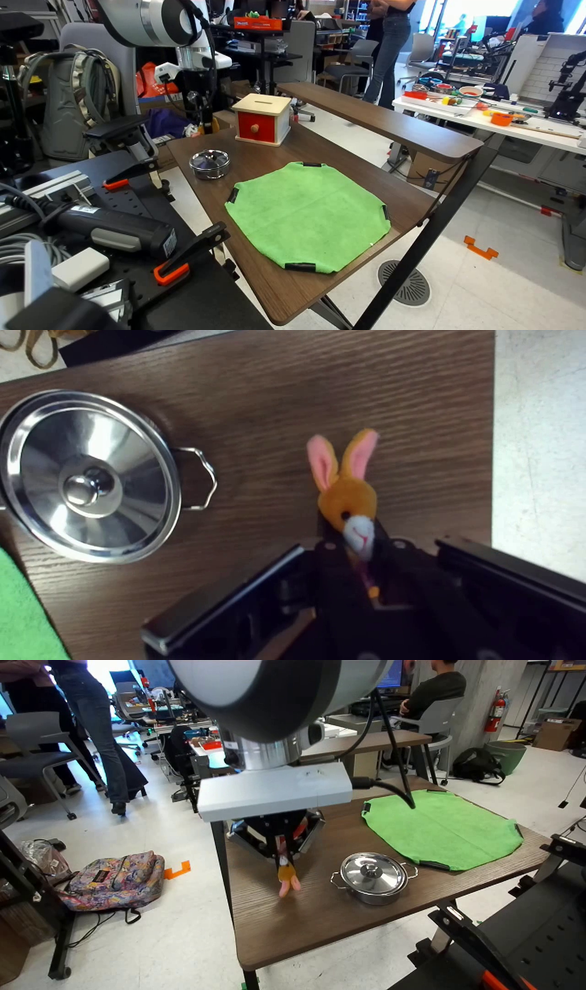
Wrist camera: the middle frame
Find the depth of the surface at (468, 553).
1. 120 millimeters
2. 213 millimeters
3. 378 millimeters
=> 1
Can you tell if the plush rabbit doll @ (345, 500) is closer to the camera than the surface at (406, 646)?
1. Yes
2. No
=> 2
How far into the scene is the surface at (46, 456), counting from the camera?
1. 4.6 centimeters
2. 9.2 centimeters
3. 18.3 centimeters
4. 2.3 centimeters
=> 3
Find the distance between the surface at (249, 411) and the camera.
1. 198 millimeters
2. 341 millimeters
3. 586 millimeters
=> 1
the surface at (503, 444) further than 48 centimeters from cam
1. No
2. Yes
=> 2
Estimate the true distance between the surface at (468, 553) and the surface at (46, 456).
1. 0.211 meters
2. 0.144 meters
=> 1
